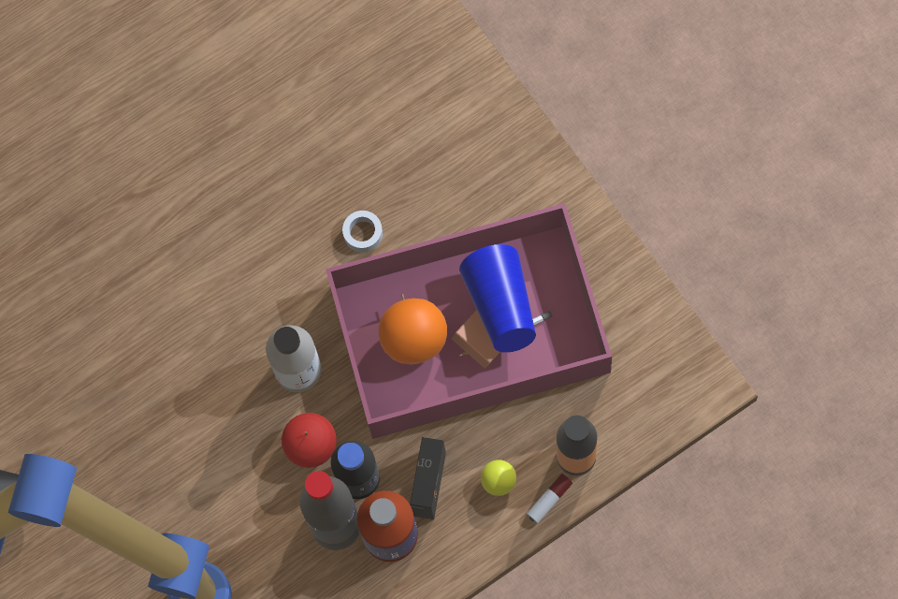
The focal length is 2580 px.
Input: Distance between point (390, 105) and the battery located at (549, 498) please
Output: 0.55 m
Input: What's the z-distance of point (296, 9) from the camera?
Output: 3.29 m
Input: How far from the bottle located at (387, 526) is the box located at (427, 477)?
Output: 0.10 m
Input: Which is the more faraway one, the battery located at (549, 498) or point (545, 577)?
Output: point (545, 577)
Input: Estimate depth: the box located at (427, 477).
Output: 3.04 m
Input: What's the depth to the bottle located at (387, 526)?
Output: 2.97 m
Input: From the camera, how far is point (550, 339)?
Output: 3.15 m
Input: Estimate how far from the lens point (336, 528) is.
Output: 2.97 m
